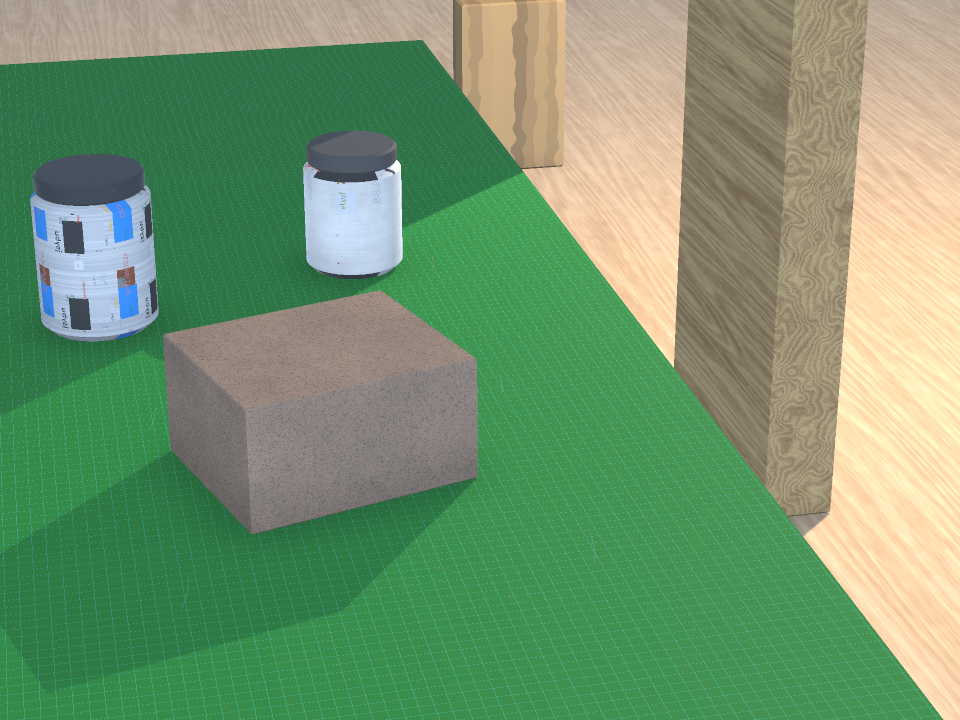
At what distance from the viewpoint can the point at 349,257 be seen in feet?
5.49

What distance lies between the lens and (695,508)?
131.8cm

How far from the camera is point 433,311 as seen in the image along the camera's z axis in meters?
1.62

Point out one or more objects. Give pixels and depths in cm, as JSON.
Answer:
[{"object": "jar", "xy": [94, 247], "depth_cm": 153.2}]

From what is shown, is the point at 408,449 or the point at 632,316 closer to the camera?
the point at 408,449

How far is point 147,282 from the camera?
1572mm

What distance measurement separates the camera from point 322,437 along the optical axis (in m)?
1.29

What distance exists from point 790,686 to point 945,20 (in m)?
4.31

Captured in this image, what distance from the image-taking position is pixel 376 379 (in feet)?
4.24

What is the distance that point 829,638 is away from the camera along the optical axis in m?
1.17

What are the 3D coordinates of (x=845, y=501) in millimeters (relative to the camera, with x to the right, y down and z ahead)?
(496, 192, 2802)

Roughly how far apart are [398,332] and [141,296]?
0.29m

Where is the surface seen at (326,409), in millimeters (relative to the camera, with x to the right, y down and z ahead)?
(-95, 31, 1280)

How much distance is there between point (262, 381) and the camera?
129.0cm

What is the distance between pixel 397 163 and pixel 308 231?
0.09 metres

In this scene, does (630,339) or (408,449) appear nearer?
(408,449)

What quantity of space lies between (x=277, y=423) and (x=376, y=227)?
42.9 cm

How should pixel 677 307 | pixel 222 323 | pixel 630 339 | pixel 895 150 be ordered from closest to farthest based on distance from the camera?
pixel 222 323 → pixel 630 339 → pixel 677 307 → pixel 895 150
